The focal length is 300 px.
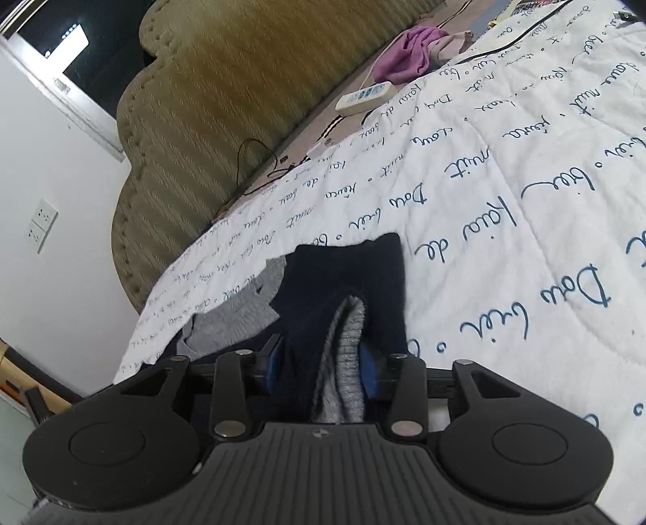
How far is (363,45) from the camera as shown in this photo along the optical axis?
985mm

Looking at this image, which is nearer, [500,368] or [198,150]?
[500,368]

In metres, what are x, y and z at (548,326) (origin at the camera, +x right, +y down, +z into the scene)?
(0.100, 0.024, 0.104)

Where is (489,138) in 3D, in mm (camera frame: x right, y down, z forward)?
(135, -109, 199)

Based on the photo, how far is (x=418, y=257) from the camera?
0.193m

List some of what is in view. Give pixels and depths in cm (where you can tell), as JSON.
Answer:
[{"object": "sweater", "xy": [347, 271]}, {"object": "wall socket", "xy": [40, 220]}, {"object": "purple cloth", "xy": [404, 57], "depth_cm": 54.3}, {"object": "black cable", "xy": [258, 141]}, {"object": "white remote", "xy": [365, 97], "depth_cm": 58.7}]

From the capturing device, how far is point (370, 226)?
0.819 feet

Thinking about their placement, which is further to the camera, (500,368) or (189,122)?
(189,122)

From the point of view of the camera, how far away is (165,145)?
799 millimetres

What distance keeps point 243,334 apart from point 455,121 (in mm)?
290

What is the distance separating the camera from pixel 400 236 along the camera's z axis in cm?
21.5

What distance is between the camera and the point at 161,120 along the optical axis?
77.0 cm

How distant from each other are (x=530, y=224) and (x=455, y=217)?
5.7 centimetres

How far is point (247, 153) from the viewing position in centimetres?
92.4

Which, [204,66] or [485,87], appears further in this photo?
[204,66]

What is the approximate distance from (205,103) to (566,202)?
1.006 m

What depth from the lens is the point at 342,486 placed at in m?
0.042

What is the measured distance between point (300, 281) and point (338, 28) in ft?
3.938
